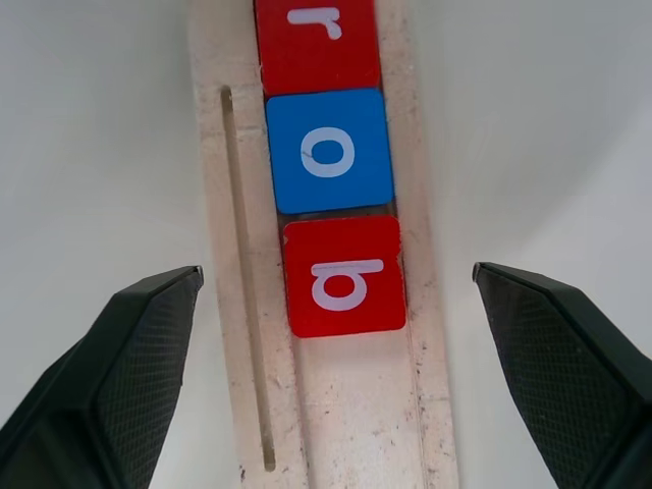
Give me the depth of the wooden tray @ column 232, row 387.

4.3 in

Camera-to-surface at column 256, row 25 range?

4.2 in

From where this photo was taken, how far away is the surface at column 322, row 338?

4.3 in

Is distance camera to the surface at column 314, row 202 smaller than 7 in? Yes or no?

Yes

For this image, determine the depth of the surface at column 289, row 401.

4.4 in

